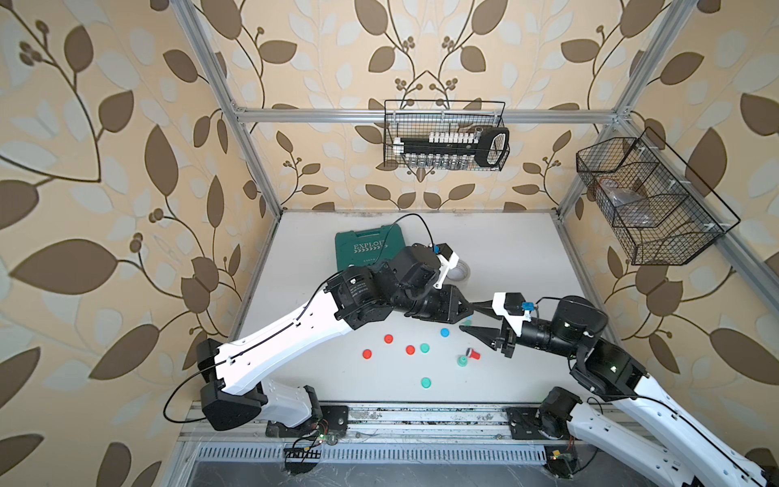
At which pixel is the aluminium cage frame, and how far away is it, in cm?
(614, 117), 91.9 cm
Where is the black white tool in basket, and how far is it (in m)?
(489, 147), 0.853 m
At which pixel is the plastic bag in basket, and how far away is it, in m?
(633, 209), 0.715 m
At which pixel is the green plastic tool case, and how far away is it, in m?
(359, 245), 1.061 m
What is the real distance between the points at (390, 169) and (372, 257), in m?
0.34
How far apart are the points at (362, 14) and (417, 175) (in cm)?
52.4
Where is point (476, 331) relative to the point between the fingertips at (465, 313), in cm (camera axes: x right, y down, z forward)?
1.5, 3.0, -2.7
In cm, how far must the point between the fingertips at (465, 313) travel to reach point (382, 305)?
23.4
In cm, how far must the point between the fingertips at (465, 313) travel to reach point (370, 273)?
24.1
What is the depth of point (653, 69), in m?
0.81
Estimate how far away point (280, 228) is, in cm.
121.0
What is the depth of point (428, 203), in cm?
123.9
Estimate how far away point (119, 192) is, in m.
0.58
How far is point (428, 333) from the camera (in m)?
0.91
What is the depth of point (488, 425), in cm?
76.4
